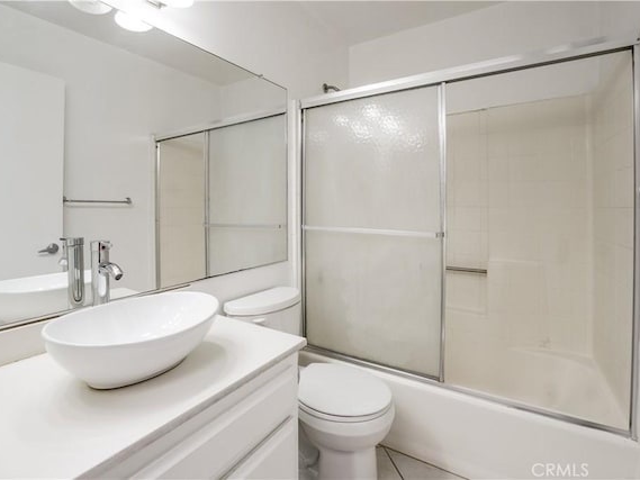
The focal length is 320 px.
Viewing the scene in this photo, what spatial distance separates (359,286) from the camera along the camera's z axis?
1875 millimetres

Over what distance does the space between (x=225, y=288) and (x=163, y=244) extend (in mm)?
388

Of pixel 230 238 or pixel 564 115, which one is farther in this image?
pixel 564 115

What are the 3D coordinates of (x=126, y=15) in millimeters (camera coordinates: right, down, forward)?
(-692, -803, 1126)

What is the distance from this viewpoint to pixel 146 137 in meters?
1.20

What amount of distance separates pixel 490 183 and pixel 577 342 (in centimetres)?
112

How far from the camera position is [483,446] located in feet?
4.79

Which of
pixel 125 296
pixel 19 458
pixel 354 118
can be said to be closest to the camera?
pixel 19 458

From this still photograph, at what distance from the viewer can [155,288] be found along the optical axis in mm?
1234

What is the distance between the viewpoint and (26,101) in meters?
0.88

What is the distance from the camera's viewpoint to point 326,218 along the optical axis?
6.41 feet

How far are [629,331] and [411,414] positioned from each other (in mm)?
973

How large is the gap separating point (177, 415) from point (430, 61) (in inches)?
100

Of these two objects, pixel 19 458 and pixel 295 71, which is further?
pixel 295 71

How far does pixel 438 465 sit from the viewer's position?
5.12ft

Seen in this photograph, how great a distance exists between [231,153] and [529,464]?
194cm

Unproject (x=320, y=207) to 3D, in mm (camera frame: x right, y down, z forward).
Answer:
(-4, -201, 1980)

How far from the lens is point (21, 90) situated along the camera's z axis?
2.86 feet

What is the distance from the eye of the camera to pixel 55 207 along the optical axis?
0.95m

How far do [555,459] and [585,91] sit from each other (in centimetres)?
196

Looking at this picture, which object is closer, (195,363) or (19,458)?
(19,458)

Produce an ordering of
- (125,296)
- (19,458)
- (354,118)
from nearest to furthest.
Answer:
(19,458)
(125,296)
(354,118)

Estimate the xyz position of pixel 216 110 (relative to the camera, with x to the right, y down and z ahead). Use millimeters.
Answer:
(-492, -613, 1508)
